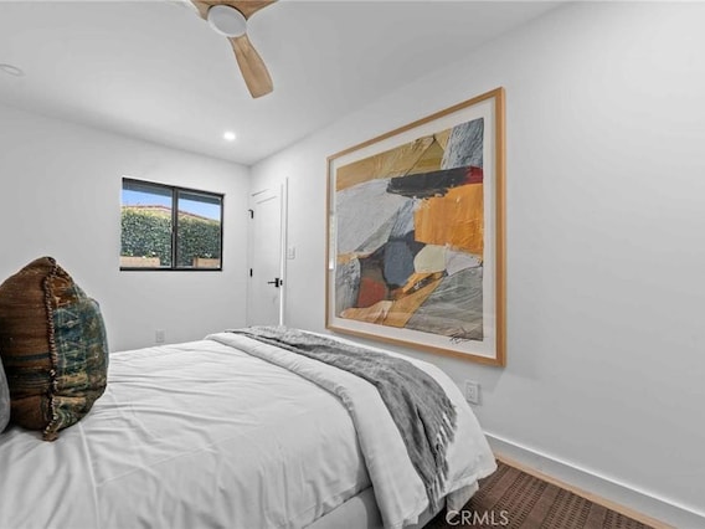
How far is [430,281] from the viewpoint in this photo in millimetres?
2417

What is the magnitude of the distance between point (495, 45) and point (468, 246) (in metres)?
1.26

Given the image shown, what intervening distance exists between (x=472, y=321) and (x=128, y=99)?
3181 millimetres

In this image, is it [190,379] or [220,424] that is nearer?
[220,424]

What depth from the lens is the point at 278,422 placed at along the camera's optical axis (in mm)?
1072

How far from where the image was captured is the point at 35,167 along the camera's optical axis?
9.83ft

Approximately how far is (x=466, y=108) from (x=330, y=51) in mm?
967

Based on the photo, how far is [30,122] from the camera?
117 inches

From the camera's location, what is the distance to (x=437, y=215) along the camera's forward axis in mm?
2389

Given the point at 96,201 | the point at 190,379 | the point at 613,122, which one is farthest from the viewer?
the point at 96,201

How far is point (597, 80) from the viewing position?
71.0 inches

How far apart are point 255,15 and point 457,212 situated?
167cm

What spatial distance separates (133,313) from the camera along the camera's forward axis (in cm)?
354

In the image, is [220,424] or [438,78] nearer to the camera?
[220,424]

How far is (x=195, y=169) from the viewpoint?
4.04 metres

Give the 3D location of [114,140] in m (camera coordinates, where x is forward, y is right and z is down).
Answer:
(3.43, -2.41, -1.25)

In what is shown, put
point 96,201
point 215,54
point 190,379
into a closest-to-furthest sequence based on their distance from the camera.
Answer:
1. point 190,379
2. point 215,54
3. point 96,201

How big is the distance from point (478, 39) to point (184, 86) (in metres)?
2.13

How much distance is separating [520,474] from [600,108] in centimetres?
197

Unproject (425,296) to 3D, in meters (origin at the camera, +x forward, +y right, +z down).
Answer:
(2.44, 0.51, 0.22)

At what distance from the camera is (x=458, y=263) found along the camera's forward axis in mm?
2265

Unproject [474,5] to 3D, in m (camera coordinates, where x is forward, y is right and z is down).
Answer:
(1.91, 0.67, -1.42)
